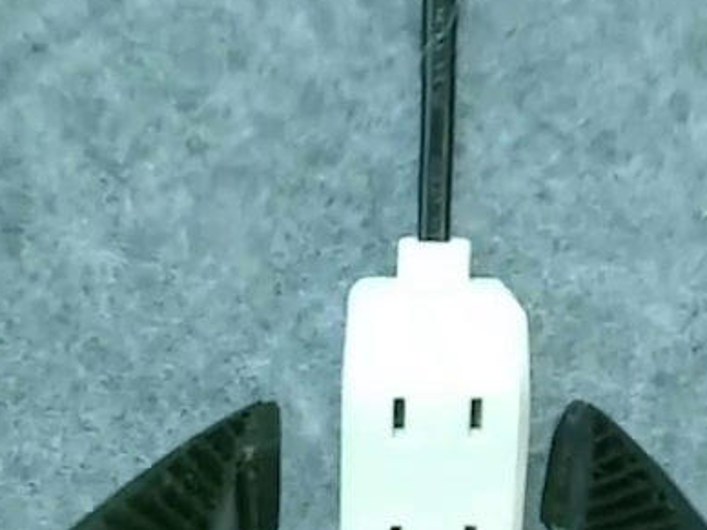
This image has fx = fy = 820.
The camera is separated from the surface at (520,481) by 0.127 metres.
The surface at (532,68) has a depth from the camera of 0.133 metres.
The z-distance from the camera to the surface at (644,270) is 0.142 metres.
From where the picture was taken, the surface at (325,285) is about 0.142 metres away.
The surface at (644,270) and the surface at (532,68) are 0.040 metres apart.
